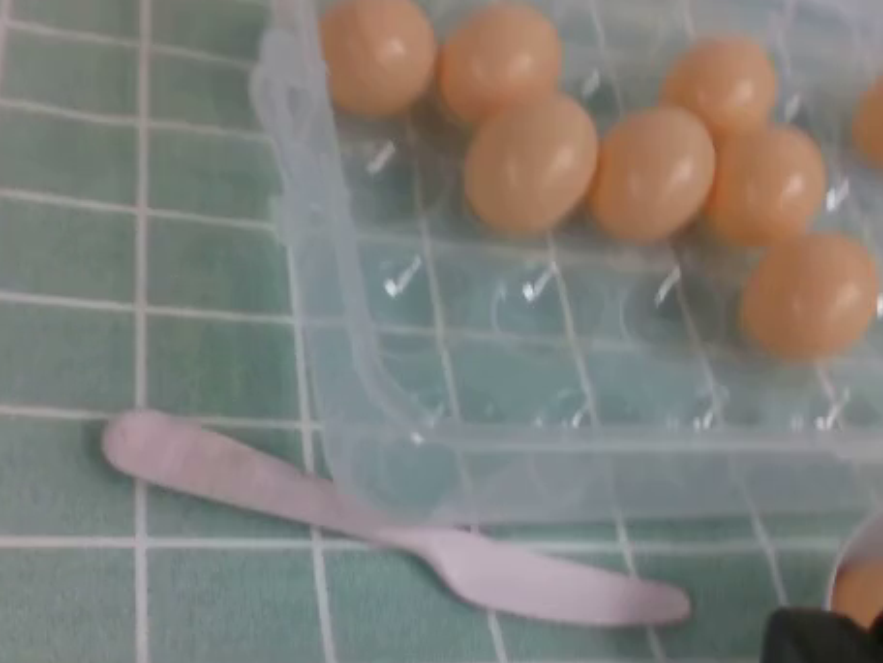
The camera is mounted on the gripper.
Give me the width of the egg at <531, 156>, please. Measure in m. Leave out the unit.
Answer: 0.046
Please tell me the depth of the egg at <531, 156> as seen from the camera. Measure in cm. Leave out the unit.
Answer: 38.6
